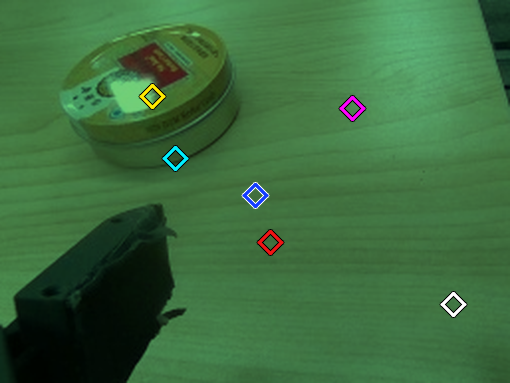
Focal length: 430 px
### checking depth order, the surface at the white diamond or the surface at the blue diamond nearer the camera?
The surface at the white diamond

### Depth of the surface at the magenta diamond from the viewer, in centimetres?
17.8 cm

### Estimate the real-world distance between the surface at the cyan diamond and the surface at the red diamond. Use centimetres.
5.8 cm

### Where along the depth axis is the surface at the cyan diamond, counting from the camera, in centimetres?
17.5 cm

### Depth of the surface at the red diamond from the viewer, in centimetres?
14.2 cm

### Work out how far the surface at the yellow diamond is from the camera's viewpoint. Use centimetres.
17.1 cm

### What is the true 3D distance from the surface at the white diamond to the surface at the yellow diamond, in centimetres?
12.9 cm

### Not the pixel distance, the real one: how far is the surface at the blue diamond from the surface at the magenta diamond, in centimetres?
5.8 cm

